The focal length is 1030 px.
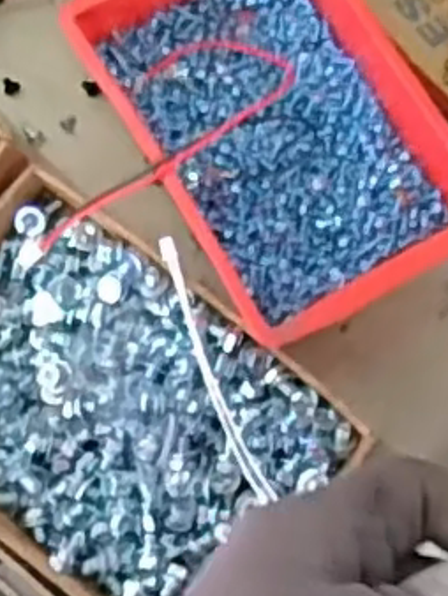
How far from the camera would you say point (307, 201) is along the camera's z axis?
1.716ft

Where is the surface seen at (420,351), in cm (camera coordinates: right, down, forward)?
(10.1, 2.8, 53.1)

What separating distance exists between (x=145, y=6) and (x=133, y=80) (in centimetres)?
4.0

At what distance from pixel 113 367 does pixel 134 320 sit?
0.025 metres

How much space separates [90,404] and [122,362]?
0.084ft

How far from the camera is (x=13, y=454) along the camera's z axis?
0.498 metres

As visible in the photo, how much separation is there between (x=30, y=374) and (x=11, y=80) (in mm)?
163

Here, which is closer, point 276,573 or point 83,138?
point 276,573

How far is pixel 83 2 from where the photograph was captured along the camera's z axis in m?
0.494

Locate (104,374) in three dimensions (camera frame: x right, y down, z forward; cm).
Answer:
(-5.8, 3.7, 50.2)

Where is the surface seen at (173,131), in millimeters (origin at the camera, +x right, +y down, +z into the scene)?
(-26, -86, 525)

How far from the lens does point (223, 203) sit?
1.701 feet

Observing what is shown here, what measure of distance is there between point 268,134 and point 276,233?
5.3 centimetres

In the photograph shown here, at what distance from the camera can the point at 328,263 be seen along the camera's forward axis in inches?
20.44

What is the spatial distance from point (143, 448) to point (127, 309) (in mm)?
68

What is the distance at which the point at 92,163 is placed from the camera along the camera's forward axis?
54.7 cm

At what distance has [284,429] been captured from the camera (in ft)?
1.596

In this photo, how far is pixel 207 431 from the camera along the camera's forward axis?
0.489 meters

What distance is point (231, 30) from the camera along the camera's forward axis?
0.543 metres
